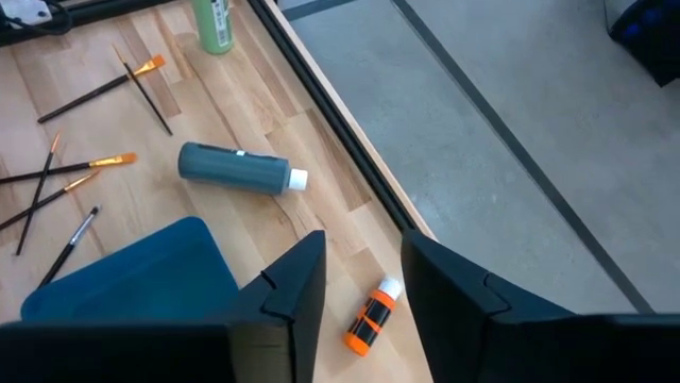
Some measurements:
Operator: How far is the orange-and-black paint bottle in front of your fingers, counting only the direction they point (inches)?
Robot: Approx. 9.1 inches.
